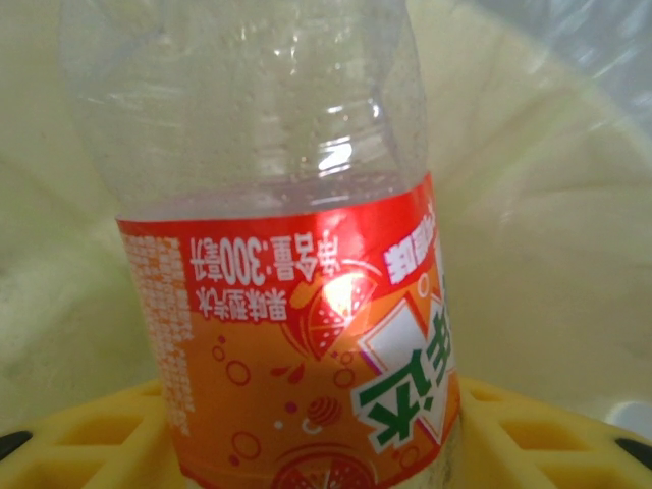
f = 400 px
Of pixel x=18, y=424 and the orange-labelled bottle at x=306, y=336, the one farther from the camera is pixel x=18, y=424.
The z-distance from the camera to pixel x=465, y=419 is 7.2cm.
Between pixel x=581, y=442 and pixel x=31, y=340, the nearer to the camera turns out to be pixel x=581, y=442.
The camera depth at pixel x=38, y=226 is 16.0cm.
Along the camera's viewing axis, pixel x=606, y=418 is 13.2cm out.
The camera is separated from pixel x=161, y=343 by 5.9cm.
From pixel x=465, y=419 to pixel x=38, y=226 it is 17.0cm.
